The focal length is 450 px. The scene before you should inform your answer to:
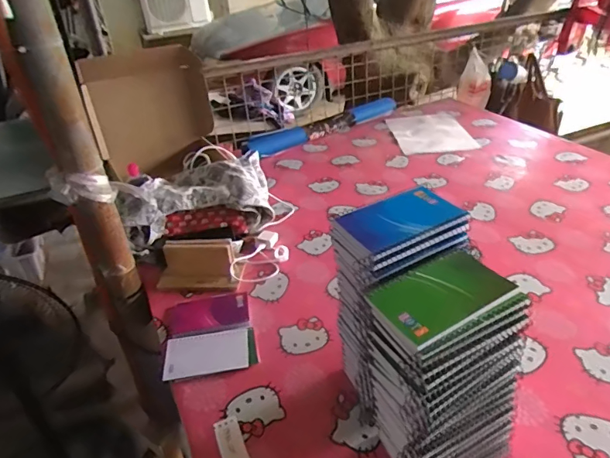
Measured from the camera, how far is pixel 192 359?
27.96 inches

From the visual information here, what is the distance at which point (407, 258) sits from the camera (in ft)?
1.560

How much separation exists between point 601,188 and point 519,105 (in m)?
0.833

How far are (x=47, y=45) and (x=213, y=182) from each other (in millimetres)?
452

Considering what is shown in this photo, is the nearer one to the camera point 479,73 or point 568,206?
point 568,206

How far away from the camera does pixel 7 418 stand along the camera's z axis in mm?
1030

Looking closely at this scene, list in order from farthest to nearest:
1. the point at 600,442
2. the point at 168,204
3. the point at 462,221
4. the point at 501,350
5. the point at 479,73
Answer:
the point at 479,73 → the point at 168,204 → the point at 600,442 → the point at 462,221 → the point at 501,350

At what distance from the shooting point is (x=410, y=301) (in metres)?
0.453

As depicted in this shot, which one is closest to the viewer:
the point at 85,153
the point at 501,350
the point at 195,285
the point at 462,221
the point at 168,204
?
the point at 501,350

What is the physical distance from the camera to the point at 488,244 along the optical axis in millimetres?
894

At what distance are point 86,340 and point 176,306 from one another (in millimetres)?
842

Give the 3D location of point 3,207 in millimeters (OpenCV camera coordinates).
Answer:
(-954, -67, 1417)

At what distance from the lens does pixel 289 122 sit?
1.794 metres

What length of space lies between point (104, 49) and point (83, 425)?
1.165m

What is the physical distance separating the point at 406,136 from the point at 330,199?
0.403 meters

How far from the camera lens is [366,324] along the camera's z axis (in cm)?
48.3

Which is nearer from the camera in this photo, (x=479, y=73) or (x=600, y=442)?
(x=600, y=442)

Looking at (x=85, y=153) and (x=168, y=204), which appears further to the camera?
(x=168, y=204)

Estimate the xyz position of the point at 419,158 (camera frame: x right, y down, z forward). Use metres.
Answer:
(0.320, -0.198, 1.255)

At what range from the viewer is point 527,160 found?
1.186m

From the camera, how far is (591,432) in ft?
1.867

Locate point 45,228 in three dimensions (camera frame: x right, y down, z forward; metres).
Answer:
(-0.898, -0.001, 1.548)

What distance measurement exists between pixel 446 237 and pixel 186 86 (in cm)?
88.3
